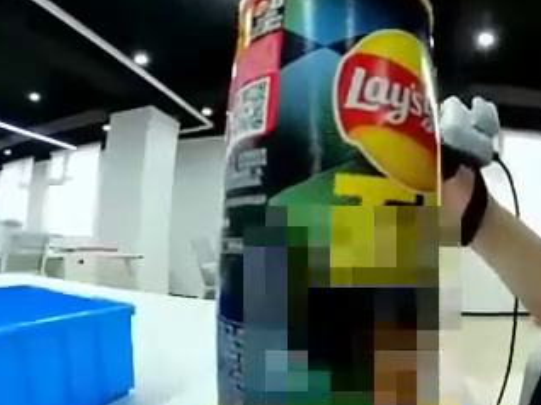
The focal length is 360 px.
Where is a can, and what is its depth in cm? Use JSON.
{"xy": [329, 300], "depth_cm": 7.5}
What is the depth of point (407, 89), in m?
0.08
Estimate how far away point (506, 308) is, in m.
3.87
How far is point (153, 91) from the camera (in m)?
3.80
